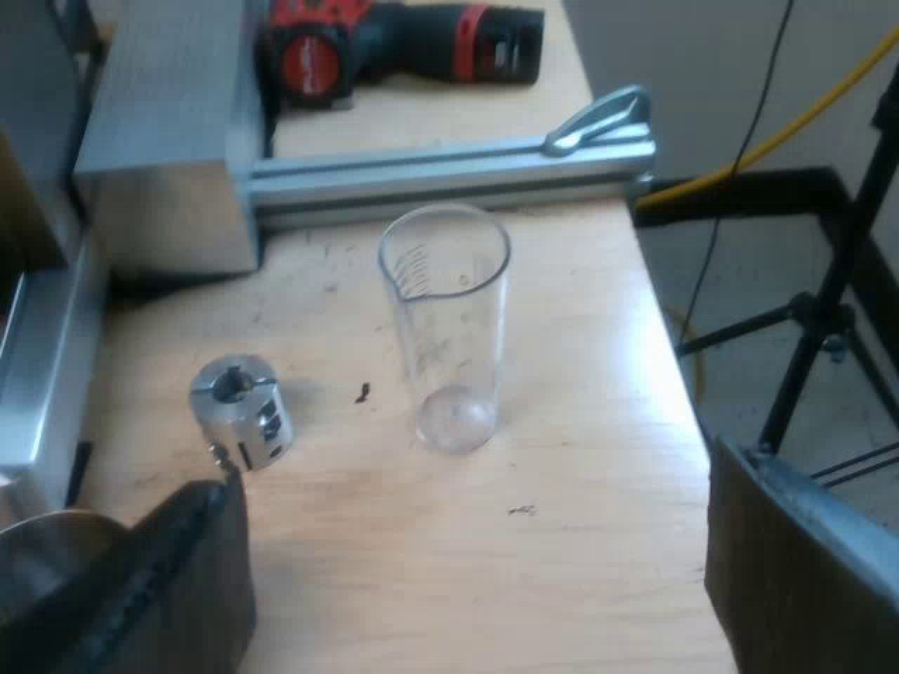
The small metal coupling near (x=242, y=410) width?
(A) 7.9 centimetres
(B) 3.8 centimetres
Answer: B
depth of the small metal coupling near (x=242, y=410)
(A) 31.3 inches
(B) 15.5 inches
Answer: B
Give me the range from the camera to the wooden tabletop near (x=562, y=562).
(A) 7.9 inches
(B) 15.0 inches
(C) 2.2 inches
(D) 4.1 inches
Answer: B
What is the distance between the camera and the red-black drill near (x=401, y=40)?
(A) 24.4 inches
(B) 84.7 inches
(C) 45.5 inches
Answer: A
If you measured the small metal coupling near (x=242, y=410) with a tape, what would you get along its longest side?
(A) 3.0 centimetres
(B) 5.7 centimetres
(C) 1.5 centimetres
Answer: B
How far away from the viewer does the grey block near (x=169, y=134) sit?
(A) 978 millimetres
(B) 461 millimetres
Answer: B
